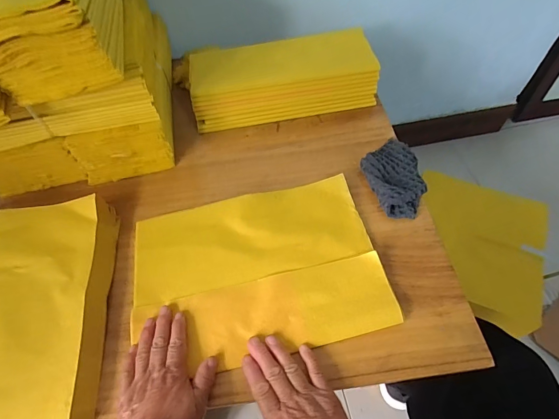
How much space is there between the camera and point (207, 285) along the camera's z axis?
44.2cm

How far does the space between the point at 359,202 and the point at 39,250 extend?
1.475ft

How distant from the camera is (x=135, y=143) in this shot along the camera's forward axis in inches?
20.25

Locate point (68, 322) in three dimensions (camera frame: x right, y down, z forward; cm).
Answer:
(-24.9, 13.4, 40.0)

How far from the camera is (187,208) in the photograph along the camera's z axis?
1.665 feet

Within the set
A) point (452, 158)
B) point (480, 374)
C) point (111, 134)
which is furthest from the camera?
point (452, 158)

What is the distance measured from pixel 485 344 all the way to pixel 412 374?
0.306 ft

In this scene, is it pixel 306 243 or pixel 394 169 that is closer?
pixel 306 243

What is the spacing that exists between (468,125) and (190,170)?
0.952m

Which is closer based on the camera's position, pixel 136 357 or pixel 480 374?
pixel 136 357

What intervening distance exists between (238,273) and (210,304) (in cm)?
5.2

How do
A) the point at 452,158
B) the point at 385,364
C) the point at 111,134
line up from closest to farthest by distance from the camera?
the point at 385,364, the point at 111,134, the point at 452,158

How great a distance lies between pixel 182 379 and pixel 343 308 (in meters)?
0.199

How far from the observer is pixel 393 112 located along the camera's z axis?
1.015 meters

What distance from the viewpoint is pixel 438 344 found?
394 millimetres

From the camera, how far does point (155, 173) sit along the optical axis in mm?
558

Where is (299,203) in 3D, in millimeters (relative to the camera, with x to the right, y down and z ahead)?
(29, -9, 497)

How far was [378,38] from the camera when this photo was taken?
0.856 metres

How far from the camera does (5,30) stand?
13.39 inches

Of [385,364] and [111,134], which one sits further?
[111,134]

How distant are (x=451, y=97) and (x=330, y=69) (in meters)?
0.600

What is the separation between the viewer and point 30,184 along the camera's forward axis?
21.15 inches

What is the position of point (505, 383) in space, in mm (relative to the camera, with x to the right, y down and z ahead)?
(281, 217, 422)
